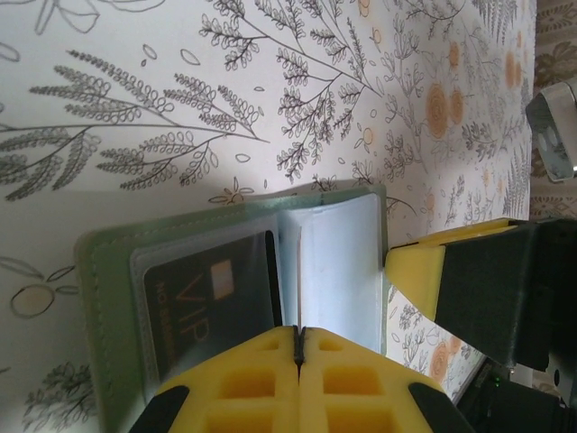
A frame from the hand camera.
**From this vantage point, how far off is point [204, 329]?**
114 millimeters

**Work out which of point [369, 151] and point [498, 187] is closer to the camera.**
point [369, 151]

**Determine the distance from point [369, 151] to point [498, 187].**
269 millimeters

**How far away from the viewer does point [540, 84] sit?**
540 millimeters

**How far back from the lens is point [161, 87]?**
105 millimeters

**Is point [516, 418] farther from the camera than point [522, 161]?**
no

